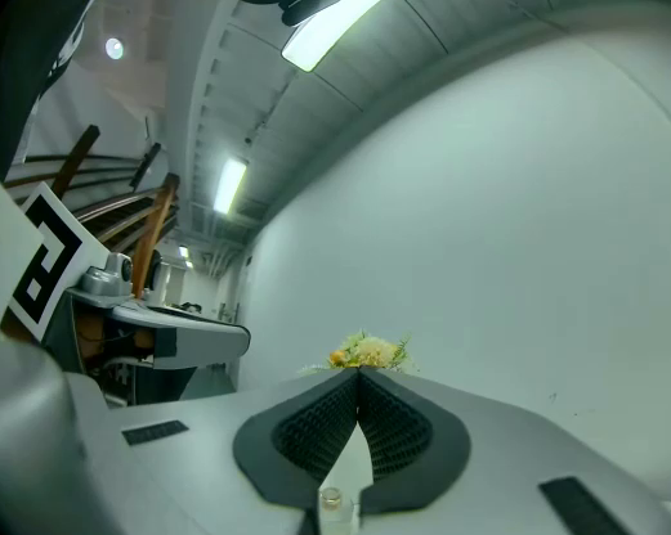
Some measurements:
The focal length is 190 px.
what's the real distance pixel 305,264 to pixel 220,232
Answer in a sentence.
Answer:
The distance is about 118.2 in.
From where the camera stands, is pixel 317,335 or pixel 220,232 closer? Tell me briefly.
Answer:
Should be pixel 317,335.
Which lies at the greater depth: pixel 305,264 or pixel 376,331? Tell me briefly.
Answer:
Pixel 305,264.
